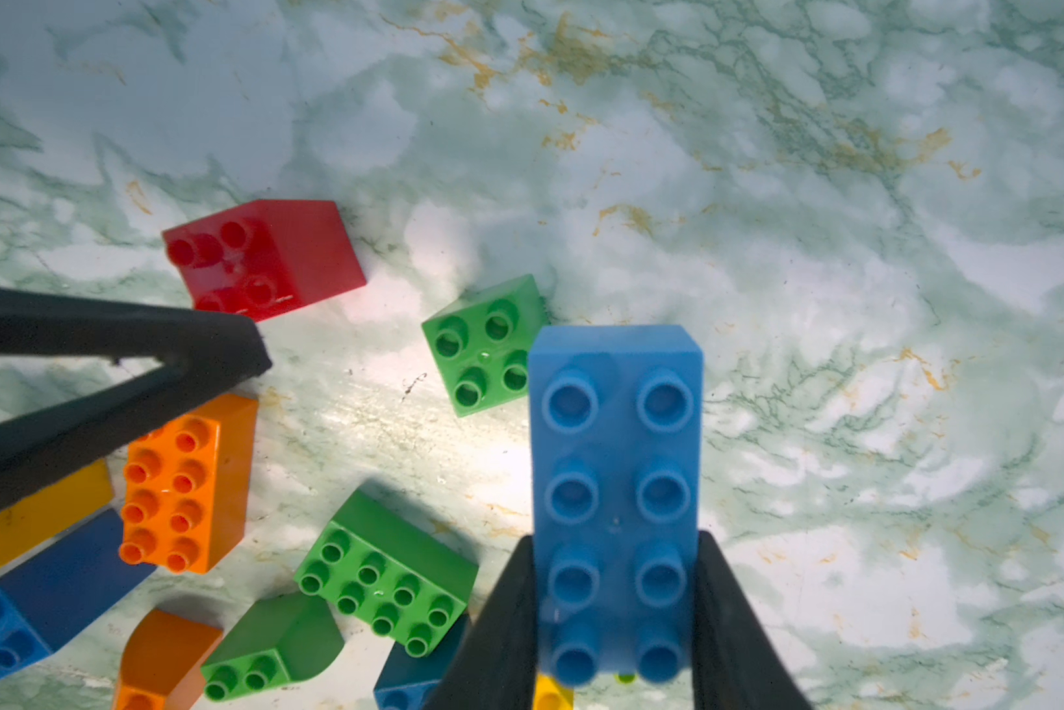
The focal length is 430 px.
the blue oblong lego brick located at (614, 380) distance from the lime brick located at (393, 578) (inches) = 6.3
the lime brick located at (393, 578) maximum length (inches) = 2.4
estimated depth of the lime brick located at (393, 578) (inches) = 6.9
